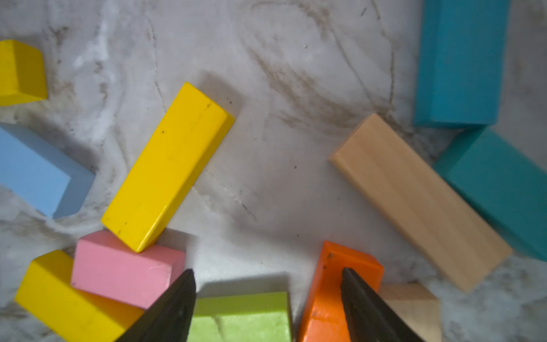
- Should the end effector go left or right so it's aligned with the green block @ x=240, y=316?
- left
- Check: the orange block @ x=325, y=291 lies to the left of the end effector? (Y/N)
- N
